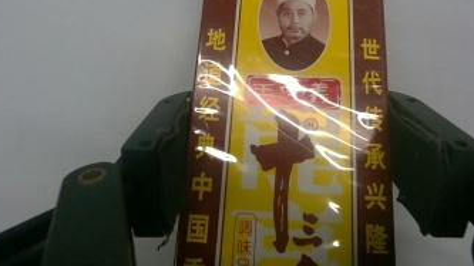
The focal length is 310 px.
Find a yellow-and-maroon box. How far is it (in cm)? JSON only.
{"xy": [289, 201], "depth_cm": 8.4}
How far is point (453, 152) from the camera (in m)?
0.07
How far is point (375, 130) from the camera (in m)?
0.09
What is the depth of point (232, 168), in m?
0.09
